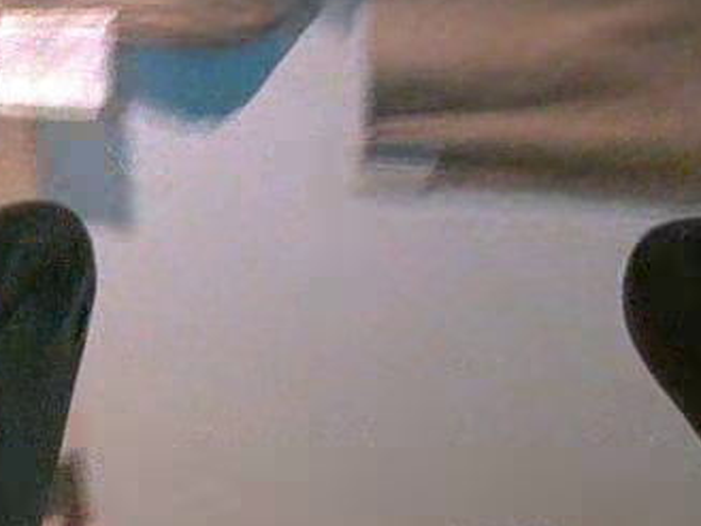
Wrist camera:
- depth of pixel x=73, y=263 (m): 0.090
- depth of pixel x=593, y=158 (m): 0.478
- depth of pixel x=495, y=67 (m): 0.452
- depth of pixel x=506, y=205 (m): 0.506
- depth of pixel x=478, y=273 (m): 0.538
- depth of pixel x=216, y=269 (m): 0.557
